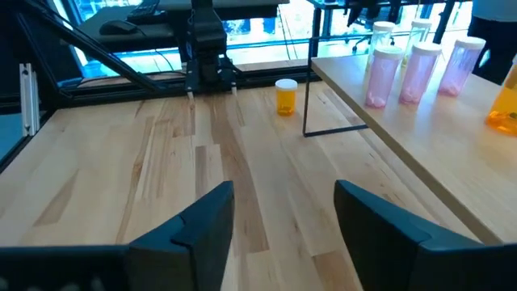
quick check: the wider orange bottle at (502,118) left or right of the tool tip right
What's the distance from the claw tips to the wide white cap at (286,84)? 44.4 cm
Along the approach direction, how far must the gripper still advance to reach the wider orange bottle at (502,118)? 14.4 cm
